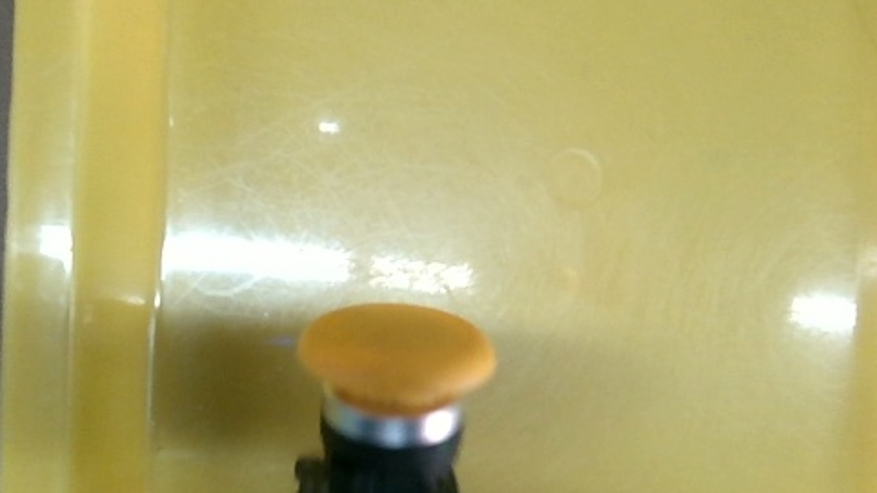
In three-dimensional space, how far apart are the yellow button seen at (390, 357) and the yellow tray seen at (677, 130) in inches?
4.6
what depth is the yellow tray seen at (677, 130) at
Measure in inches.
7.9
What width must the gripper clear to close on the yellow button seen at (390, 357) in inches?
1.5
For this image, determine the depth of the yellow button seen at (390, 357). Measure in inches.
5.3
